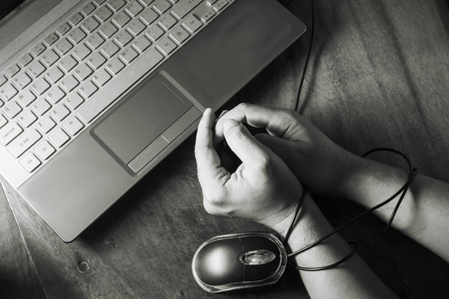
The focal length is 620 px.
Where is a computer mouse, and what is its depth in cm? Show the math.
Position in the image: (239, 261)
Edges: (191, 269), (286, 254)
Size in the image = √((286 − 191)² + (269 − 254)²) = 96 px
Actual size ≈ 9.3 cm
Depth = focal length × actual size / size in the image = 620 × 9.3 / 96 = 60.1 cm
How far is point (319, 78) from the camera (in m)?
0.702
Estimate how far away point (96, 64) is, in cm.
66.1
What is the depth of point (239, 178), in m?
0.587
